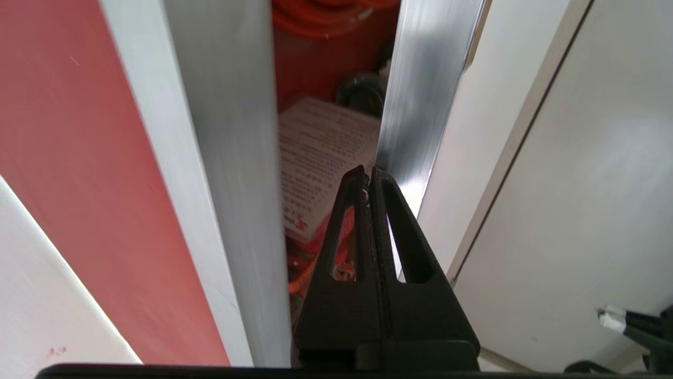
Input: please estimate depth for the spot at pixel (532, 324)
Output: The depth is 39.7 inches.
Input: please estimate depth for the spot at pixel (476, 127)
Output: The depth is 29.0 inches.
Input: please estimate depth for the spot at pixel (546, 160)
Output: The depth is 28.0 inches.
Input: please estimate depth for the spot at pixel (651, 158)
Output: The depth is 24.6 inches.
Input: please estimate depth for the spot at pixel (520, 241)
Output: The depth is 34.9 inches.
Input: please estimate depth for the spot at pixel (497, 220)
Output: The depth is 34.8 inches.
